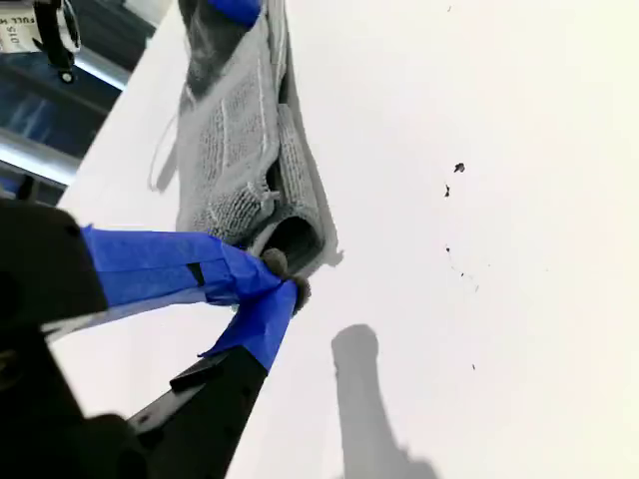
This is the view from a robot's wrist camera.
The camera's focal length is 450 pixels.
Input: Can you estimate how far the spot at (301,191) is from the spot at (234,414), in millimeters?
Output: The distance is about 105 millimeters.
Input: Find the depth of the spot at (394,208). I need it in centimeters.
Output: It's about 15.6 centimeters away.
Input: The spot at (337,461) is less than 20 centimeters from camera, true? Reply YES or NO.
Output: YES
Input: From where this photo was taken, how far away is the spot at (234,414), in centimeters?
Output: It's 8.8 centimeters away.
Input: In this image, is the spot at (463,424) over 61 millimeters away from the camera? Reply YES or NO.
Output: YES
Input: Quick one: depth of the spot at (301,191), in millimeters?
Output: Maybe 178 millimeters.
